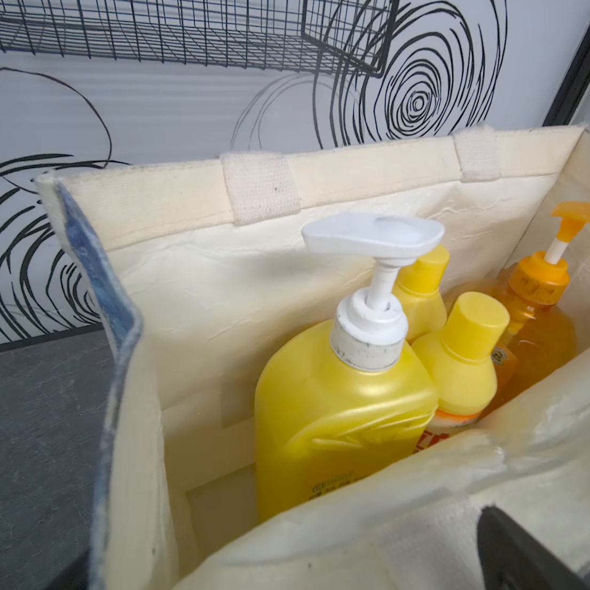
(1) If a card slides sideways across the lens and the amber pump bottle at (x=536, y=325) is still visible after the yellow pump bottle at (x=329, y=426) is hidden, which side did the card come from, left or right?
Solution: left
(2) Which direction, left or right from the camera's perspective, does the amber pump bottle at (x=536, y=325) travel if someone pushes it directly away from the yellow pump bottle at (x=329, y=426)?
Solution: right
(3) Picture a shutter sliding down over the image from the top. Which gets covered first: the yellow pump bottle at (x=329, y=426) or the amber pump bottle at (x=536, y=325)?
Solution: the amber pump bottle
